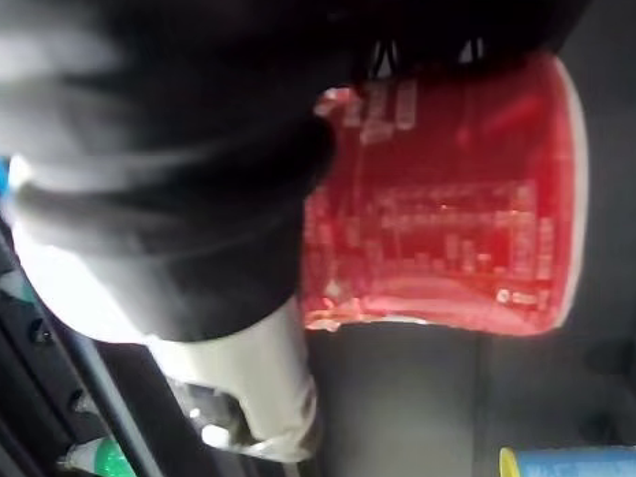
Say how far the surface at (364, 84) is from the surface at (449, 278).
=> Somewhere around 45 millimetres.
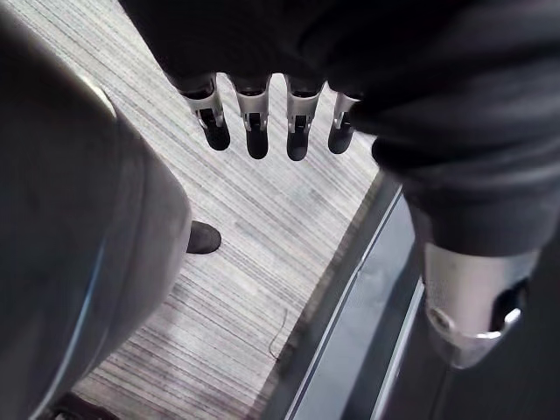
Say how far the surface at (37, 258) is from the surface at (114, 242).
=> Somewhere around 53 millimetres.
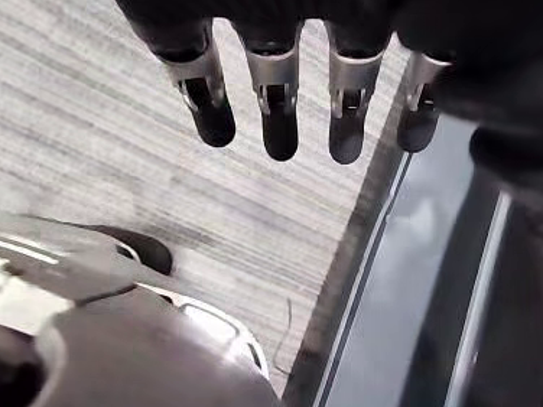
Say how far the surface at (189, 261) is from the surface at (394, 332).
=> Somewhere around 283 millimetres.
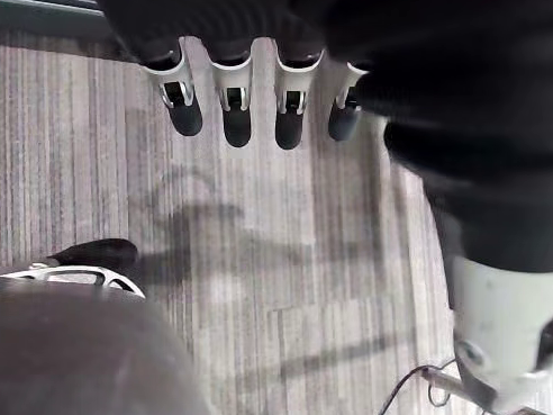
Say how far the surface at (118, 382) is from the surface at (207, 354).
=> Somewhere around 531 millimetres.
